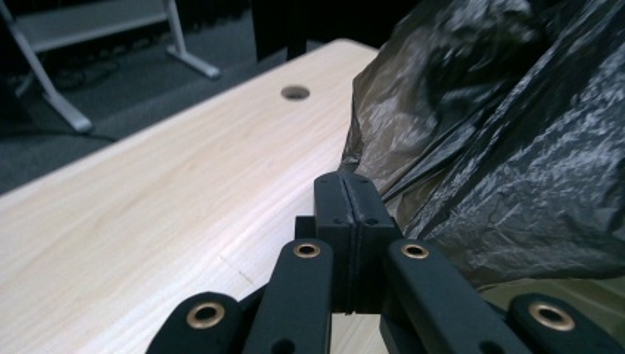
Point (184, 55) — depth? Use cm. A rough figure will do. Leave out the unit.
199
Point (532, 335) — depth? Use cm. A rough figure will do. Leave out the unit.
5
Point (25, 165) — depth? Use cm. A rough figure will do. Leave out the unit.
133
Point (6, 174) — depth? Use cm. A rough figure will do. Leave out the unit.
129
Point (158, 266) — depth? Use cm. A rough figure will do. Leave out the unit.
31
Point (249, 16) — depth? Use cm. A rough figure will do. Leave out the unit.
259
